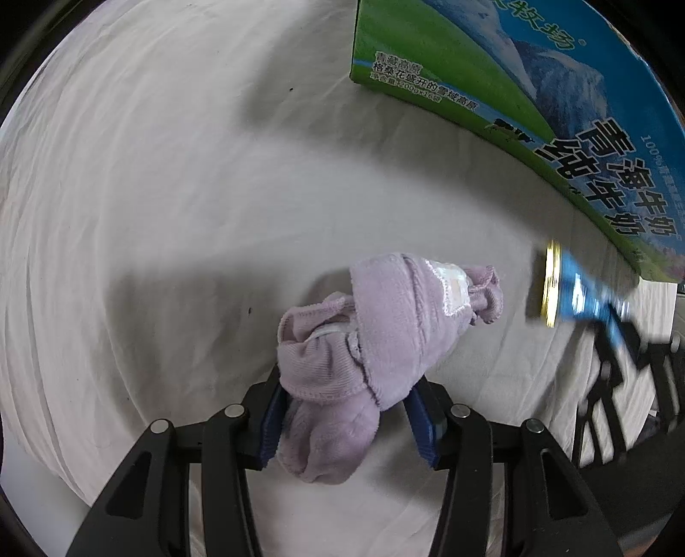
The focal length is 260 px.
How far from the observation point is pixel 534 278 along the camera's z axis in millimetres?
151

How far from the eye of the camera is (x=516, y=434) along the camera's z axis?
0.066m

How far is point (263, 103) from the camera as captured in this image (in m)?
0.139

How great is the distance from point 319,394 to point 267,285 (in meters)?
0.080

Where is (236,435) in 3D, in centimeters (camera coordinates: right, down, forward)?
(-3.4, 4.6, 6.9)

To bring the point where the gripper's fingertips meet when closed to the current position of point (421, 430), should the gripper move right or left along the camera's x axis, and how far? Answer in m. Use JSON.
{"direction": "right", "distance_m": 0.027}

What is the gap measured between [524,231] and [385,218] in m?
0.102

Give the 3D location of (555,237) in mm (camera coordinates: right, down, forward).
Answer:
(160, -40, 149)

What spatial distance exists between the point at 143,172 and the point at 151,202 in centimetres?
2.9

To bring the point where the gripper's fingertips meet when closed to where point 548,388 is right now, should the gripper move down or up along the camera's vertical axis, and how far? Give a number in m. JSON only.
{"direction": "down", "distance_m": 0.042}

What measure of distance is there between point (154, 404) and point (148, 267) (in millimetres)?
100

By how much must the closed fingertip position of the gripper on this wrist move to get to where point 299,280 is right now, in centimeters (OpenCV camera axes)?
(-2.5, -4.0, 1.5)

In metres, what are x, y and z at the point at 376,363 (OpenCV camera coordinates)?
(0.010, 0.024, 0.083)

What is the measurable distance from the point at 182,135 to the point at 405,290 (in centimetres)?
18.2

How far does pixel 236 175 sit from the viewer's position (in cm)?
14.0

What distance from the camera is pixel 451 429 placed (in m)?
0.075

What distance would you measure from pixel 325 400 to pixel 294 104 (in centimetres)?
17.2

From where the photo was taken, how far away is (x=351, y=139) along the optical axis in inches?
5.58

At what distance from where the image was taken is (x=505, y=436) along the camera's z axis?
0.218 feet

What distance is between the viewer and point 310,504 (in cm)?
15.1

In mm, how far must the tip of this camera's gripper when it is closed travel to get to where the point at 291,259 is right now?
62

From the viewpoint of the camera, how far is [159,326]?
0.466 feet
